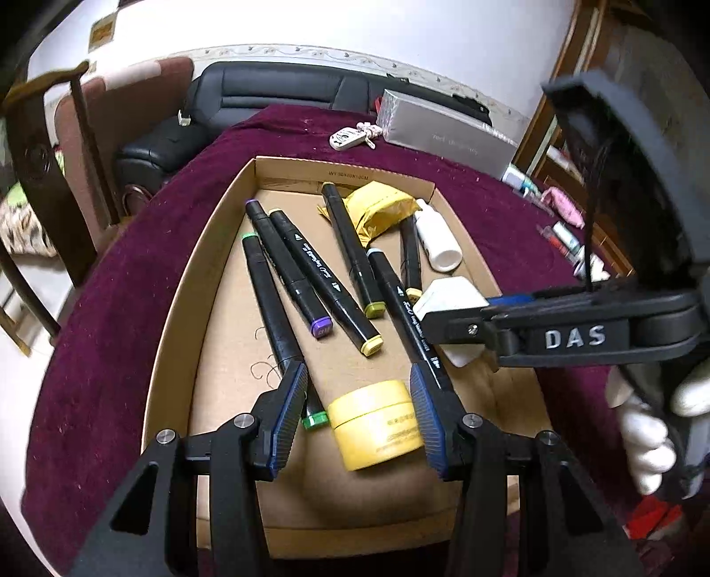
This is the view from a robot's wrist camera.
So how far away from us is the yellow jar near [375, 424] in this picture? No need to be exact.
10 centimetres
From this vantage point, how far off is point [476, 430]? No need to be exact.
7 centimetres
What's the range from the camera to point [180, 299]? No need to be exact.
12 centimetres
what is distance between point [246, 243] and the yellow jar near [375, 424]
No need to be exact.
15 centimetres
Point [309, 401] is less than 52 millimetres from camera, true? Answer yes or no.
no
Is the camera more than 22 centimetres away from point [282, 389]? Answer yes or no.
no
